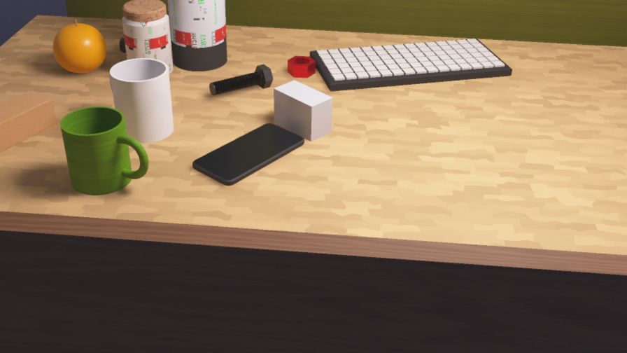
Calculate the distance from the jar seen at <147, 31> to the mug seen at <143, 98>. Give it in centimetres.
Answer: 19 cm
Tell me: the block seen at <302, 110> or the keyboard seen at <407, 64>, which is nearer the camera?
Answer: the block
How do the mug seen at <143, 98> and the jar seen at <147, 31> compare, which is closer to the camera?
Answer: the mug
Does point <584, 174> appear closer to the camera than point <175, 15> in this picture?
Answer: yes
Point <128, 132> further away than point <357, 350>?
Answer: yes
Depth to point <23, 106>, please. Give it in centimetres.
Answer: 94 cm
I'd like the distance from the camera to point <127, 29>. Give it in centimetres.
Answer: 106 cm
